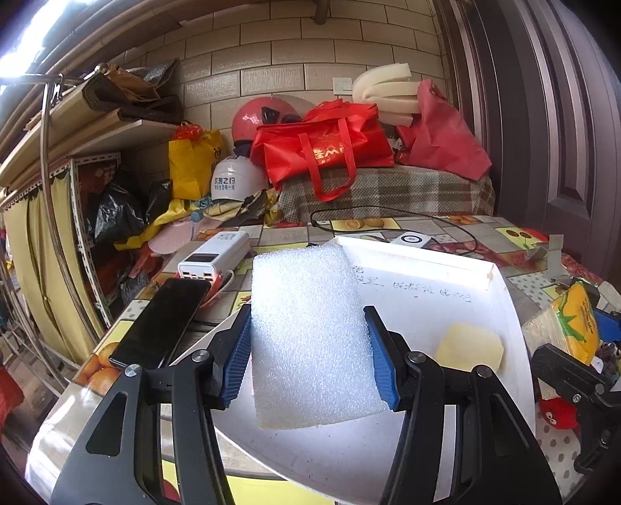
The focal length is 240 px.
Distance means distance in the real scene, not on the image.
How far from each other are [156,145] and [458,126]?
3.922ft

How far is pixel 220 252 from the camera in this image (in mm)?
342

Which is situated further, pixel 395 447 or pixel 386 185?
pixel 386 185

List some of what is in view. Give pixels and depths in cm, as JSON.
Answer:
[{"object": "black smartphone", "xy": [163, 323], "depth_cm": 21.7}, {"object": "shallow white cardboard tray", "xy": [500, 288], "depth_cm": 21.1}, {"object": "pale yellow sponge square", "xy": [469, 345], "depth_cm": 16.0}, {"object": "white power bank", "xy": [217, 253], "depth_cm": 34.3}]

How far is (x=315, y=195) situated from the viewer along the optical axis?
0.647m

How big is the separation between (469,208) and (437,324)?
58.9 centimetres

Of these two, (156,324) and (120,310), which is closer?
(156,324)

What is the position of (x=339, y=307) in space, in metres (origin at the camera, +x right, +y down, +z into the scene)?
(0.014, 0.023, 0.102)

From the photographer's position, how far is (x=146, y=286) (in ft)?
1.005

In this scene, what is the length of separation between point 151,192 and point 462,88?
4.142 ft

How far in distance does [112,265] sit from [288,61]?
1115 mm

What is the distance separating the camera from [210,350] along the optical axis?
7.8 cm

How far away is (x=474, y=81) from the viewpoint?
21.92 inches

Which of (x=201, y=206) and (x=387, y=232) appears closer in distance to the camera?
(x=387, y=232)

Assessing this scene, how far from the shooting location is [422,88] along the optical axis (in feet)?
1.768

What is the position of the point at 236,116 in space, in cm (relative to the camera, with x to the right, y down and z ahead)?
(-24.1, -47.2, 69.8)

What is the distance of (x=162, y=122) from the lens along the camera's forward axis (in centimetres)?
60.8

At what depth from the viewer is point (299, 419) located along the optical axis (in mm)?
78
